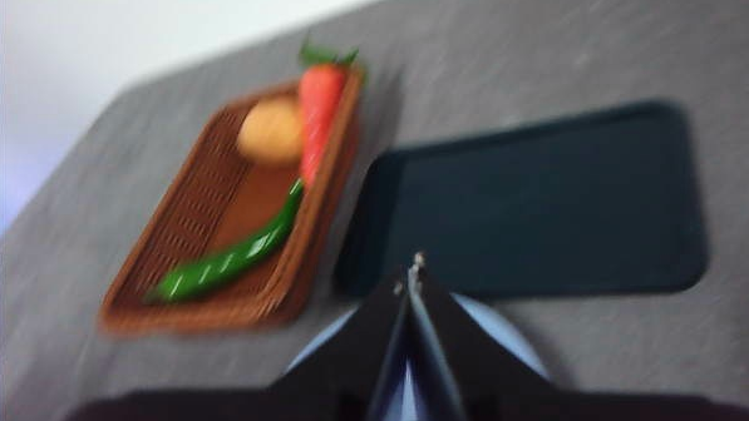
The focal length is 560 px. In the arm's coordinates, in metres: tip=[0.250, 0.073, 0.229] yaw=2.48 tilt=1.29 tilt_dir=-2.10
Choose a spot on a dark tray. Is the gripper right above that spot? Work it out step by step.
Dark tray: pixel (537, 199)
Going straight down, the gripper lands: below the image
Error right in the image ~ 0.019 m
Error up in the image ~ 0.225 m
Image right, in the arm's axes = (cos(yaw), sin(yaw)) = (cos(2.48), sin(2.48)) = (-0.789, 0.614)
Image up, in the arm's axes = (-sin(yaw), cos(yaw)) = (-0.614, -0.789)
Move = error right * image right + error up * image up = 0.019 * (-0.789, 0.614) + 0.225 * (-0.614, -0.789) = (-0.153, -0.166) m
Goal = tip + move = (0.250, 0.073) + (-0.153, -0.166) = (0.097, -0.093) m
Length of the move = sqrt((-0.153)**2 + (-0.166)**2) = 0.226 m
Lined up (within 0.02 m)? 0.226 >= 0.02, so no
